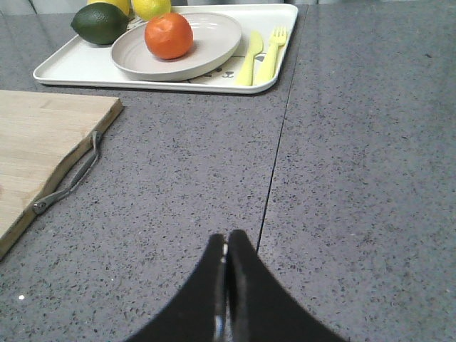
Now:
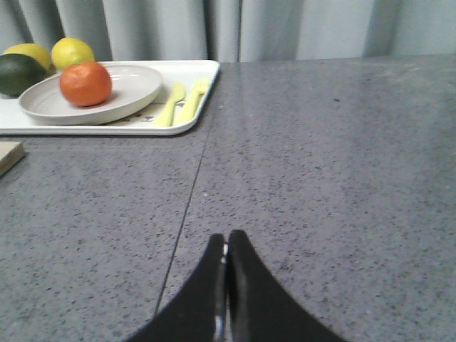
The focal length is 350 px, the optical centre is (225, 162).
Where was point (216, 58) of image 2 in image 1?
[293, 0]
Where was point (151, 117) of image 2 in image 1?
[231, 73]
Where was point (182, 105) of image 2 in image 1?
[262, 59]
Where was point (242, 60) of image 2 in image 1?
[322, 2]
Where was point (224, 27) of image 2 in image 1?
out of view
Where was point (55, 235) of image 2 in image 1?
[161, 189]
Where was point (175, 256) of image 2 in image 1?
[266, 219]
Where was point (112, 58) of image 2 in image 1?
[186, 2]
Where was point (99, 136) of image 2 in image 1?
[184, 91]
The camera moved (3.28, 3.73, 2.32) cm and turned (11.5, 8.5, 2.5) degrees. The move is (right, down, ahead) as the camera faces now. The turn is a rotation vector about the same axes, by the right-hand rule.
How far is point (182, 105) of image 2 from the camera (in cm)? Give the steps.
In image 1: (262, 59)
Lens distortion: small
Corrected for the turn = (262, 59) rotated by (-11.5, -8.5, -2.5) degrees = (207, 132)
Disparity in y = 132 - 105 = 27 px
Pixels from centre = 132 - 162 = -30 px
Depth = (focal length × move down - pixels from centre × move ahead) / disparity = (350 × 3.73 - (-30) × 2.32) / 27 = (1305.5 - (-69.6)) / 27 = 1375.1 / 27 = 50.9 cm
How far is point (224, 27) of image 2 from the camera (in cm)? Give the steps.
In image 1: out of view, so can't triangulate
Depth ≈ 65.0 cm
